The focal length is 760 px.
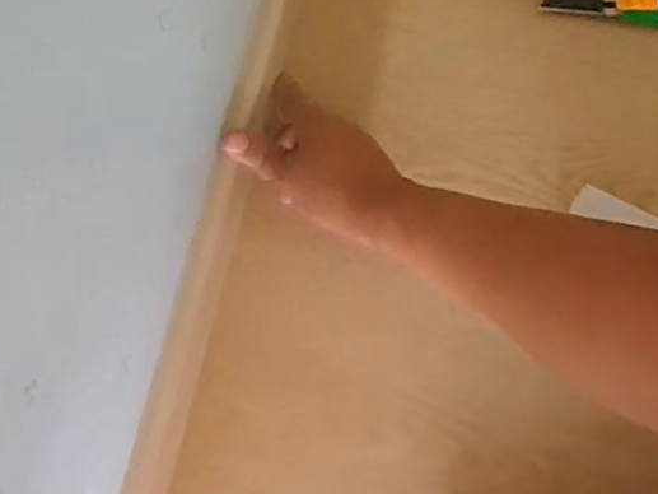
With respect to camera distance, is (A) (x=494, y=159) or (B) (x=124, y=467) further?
(A) (x=494, y=159)

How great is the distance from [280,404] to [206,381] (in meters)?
0.057

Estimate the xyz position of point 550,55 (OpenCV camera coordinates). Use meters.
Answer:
(0.181, -0.156, 0.594)

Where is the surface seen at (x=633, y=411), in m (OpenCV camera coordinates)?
(0.144, 0.076, 0.370)

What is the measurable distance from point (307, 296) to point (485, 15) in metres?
0.266

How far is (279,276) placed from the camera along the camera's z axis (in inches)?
23.10

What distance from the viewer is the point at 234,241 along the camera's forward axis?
1.881 ft

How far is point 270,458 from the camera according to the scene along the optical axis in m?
0.596

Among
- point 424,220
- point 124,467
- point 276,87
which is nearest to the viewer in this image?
point 424,220

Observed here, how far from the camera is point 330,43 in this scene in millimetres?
605

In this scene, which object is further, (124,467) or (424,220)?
(124,467)

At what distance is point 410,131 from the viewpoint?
1.972 feet

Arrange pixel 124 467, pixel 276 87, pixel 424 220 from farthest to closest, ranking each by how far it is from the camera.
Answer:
pixel 276 87, pixel 124 467, pixel 424 220

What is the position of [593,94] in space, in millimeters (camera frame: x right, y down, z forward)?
(215, -123, 593)

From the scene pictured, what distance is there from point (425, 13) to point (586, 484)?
0.377 metres

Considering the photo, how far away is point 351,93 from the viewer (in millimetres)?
602

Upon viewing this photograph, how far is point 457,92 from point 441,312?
0.174m

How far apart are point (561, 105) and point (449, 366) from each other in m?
0.223

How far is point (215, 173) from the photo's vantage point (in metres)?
0.536

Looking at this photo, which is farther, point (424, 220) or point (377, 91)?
point (377, 91)

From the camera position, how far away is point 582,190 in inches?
23.28

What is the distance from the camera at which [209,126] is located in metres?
0.514

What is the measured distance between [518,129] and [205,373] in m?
0.304
